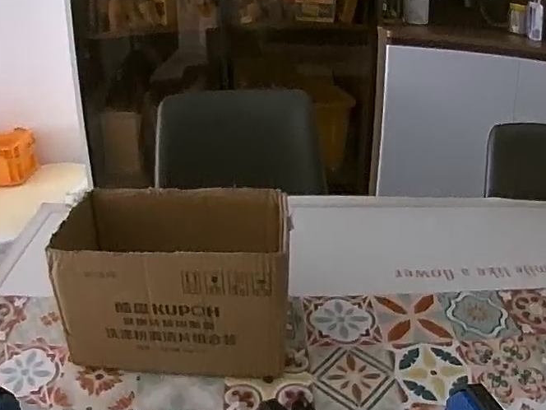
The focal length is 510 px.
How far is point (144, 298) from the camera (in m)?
0.475
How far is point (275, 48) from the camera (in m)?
1.387
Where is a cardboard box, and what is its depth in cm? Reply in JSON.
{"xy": [163, 281], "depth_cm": 46.3}
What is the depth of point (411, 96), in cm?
122.4
